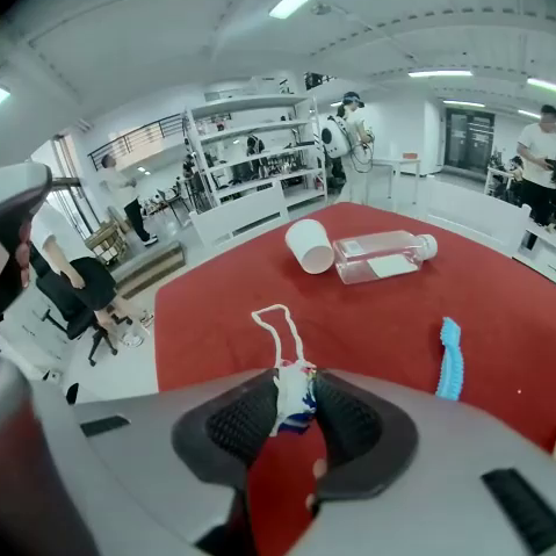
**Does the white paper cup seen at (307, 240) surpass 3.8 centimetres in width? Return a boolean.**
true

**Tell me how long the white paper cup seen at (307, 240) is, end to end.**
roughly 9.1 centimetres

**Say how far the white paper cup seen at (307, 240) is from the bottle seen at (374, 257).**
roughly 9.9 centimetres

**what is distance of the white paper cup seen at (307, 240) to the camera**
roughly 25.3 centimetres

